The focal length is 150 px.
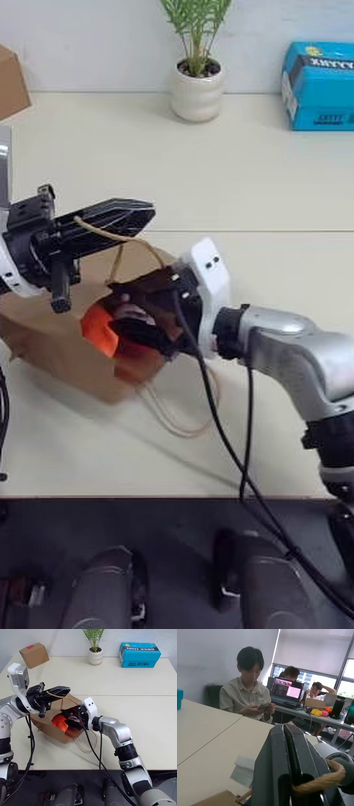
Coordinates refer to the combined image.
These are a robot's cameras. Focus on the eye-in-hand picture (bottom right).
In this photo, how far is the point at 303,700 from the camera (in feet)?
5.371

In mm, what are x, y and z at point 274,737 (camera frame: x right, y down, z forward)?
(5, 10, 75)

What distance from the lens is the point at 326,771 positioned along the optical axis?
0.216ft

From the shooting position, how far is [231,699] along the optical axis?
1.189 meters

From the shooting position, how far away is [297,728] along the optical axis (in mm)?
84

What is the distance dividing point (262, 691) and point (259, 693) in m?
0.053

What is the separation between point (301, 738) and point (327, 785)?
0.078ft

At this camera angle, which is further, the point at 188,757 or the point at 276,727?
the point at 188,757

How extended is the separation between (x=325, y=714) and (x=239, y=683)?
2.846ft

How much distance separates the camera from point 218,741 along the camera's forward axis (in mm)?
529

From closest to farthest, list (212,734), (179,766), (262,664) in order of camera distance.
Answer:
(179,766), (212,734), (262,664)

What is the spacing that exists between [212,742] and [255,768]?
48.7cm

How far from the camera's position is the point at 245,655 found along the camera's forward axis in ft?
3.434

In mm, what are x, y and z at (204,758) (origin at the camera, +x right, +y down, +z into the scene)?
(-180, 121, 422)

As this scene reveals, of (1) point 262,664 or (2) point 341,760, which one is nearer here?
(2) point 341,760

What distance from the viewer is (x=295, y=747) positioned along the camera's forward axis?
2.65 inches

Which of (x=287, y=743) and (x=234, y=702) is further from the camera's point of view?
(x=234, y=702)

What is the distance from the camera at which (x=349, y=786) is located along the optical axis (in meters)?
0.256

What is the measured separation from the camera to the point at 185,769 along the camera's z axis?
37.1 cm

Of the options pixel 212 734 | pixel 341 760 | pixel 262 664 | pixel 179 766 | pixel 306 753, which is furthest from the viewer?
pixel 262 664

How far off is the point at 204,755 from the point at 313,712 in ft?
3.868

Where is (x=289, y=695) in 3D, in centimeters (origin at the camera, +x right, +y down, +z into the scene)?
(27.8, -25.8, 170.6)

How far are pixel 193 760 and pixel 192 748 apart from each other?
0.066 meters
